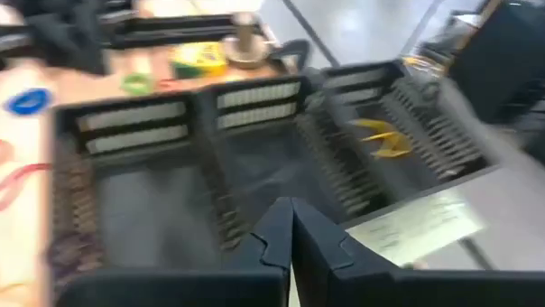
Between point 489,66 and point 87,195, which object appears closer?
point 87,195

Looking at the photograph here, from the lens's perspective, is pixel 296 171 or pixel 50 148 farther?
pixel 296 171

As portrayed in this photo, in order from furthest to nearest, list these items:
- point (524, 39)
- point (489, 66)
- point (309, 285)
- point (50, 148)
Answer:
point (489, 66), point (524, 39), point (50, 148), point (309, 285)

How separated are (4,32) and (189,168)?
430 millimetres

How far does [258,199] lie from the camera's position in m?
0.423

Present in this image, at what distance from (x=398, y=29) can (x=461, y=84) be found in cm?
78.8

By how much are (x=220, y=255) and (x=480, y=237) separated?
1.573m

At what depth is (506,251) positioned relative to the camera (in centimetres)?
143.2

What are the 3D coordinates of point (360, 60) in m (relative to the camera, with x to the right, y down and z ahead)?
(0.654, -0.696, 2.205)

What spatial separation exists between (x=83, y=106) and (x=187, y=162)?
152 mm

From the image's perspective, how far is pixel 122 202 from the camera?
383mm

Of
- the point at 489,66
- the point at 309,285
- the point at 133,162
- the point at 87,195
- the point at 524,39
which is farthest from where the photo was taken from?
the point at 489,66

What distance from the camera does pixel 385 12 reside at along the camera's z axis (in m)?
2.739

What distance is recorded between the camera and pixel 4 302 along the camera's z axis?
29.6 centimetres

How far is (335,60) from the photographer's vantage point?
2.149 m

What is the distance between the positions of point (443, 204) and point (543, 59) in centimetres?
198.5

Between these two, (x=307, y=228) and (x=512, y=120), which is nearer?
(x=307, y=228)

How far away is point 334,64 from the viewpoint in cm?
210.6

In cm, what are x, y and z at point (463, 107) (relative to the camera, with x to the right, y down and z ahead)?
(132.6, -31.6, 205.3)

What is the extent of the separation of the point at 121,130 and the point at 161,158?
68 millimetres

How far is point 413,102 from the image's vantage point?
18.77 inches

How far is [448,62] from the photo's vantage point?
2251 mm

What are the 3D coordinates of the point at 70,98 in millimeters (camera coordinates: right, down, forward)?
(-331, -89, 470)
